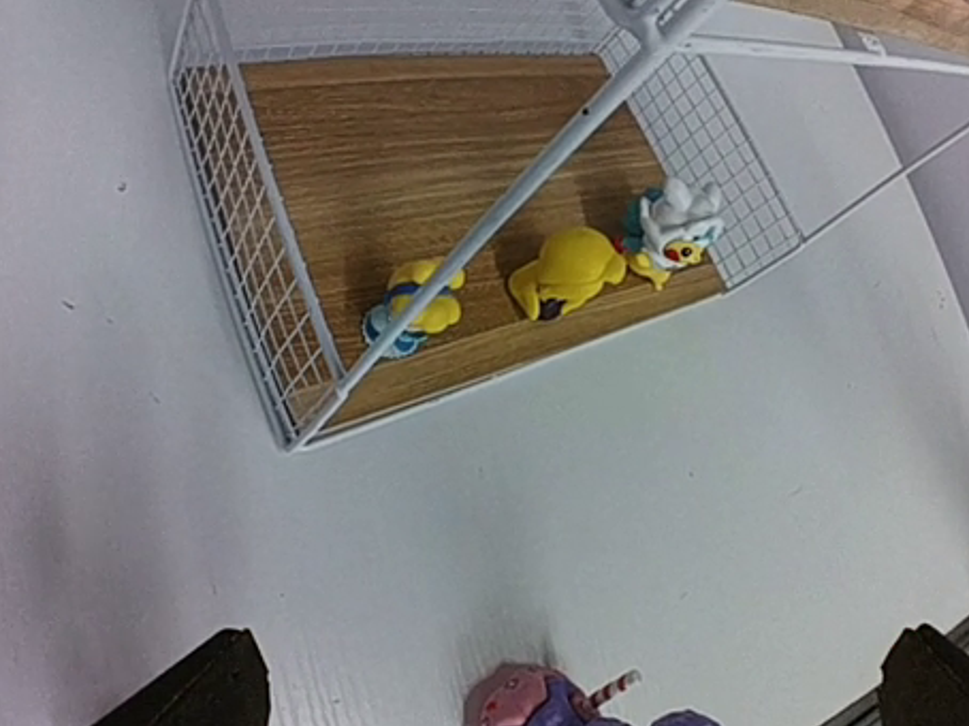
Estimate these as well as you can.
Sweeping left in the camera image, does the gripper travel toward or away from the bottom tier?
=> toward
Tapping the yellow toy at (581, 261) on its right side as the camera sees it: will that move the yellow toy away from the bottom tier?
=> no
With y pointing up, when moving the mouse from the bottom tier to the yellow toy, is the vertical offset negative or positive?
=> negative
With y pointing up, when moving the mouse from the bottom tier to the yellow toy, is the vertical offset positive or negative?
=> negative
